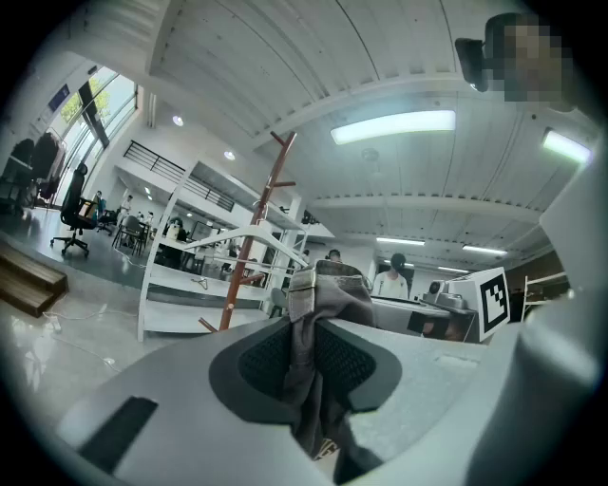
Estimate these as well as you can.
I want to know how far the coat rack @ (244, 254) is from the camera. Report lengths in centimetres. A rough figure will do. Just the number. 49
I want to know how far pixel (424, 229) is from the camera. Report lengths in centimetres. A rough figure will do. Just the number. 307
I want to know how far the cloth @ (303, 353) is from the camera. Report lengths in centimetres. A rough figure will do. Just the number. 9
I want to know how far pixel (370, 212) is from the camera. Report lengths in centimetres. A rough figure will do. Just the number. 312
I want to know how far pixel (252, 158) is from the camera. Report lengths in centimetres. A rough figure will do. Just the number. 215
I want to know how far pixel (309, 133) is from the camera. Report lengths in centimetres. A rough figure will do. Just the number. 171
